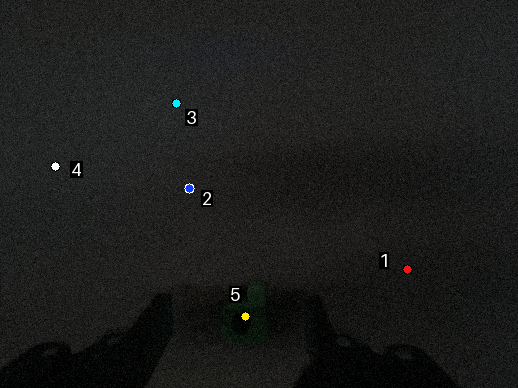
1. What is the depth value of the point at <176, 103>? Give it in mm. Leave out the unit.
146
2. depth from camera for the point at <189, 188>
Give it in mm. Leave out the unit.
153
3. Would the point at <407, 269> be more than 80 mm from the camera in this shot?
Yes
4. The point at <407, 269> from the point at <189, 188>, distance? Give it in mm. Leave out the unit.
114
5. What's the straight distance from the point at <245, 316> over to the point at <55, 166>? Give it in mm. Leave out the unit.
123
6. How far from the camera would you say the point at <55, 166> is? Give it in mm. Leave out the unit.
156
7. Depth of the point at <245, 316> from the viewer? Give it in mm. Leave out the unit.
163
